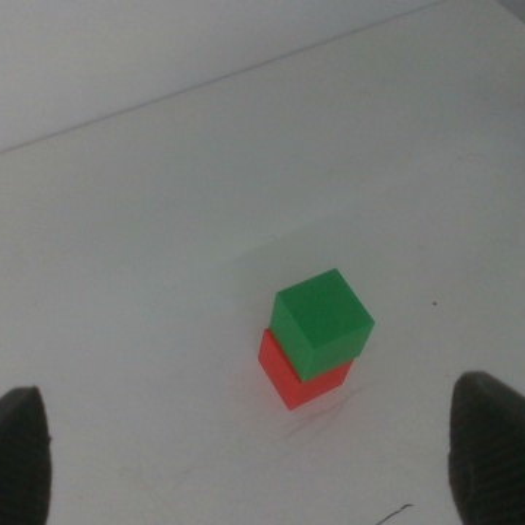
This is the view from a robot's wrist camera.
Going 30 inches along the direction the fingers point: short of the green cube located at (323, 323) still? nope
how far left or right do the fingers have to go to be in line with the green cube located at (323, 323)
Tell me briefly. 2.2 inches right to line up with the green cube located at (323, 323).
